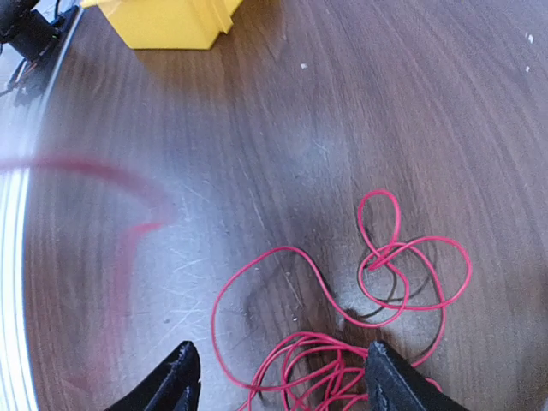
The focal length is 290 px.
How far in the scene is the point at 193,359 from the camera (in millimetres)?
87

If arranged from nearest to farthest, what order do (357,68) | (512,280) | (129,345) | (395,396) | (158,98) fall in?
(395,396)
(512,280)
(129,345)
(357,68)
(158,98)

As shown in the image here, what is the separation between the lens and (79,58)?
0.27 meters

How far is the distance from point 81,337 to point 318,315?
172 millimetres

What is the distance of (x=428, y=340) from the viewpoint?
0.436 ft

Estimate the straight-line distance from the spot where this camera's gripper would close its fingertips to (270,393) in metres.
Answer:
0.07

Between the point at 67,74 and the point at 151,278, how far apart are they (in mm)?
284

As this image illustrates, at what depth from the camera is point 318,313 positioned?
0.15 metres

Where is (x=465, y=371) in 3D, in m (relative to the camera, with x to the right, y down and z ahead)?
(0.107, 0.095, 0.122)

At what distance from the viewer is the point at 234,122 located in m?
0.19

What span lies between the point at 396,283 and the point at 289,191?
0.08 meters

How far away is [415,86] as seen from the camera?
179 millimetres

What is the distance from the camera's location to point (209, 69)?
0.21 meters

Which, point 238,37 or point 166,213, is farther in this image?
point 238,37

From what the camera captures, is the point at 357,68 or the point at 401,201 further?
the point at 357,68

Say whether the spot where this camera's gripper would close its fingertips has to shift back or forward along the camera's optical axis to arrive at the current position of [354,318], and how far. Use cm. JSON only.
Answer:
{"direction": "forward", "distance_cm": 5.2}

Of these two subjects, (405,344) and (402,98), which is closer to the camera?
(405,344)

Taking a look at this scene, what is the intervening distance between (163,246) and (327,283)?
0.10m

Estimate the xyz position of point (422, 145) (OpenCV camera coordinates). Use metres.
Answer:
(0.091, -0.036, 0.166)

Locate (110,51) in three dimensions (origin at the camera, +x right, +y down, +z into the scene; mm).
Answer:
(-187, -169, 255)

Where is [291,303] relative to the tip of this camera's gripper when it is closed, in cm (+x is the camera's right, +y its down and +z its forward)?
(0.6, 0.0, 6.1)

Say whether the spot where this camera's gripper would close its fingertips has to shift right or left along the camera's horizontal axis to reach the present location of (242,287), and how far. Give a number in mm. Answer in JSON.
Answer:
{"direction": "left", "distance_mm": 22}

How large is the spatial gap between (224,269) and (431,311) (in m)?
0.12

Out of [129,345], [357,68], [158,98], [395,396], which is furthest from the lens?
[158,98]

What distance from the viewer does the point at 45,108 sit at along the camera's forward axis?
0.25m

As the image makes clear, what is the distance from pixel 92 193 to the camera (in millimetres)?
199

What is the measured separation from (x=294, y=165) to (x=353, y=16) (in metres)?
0.15
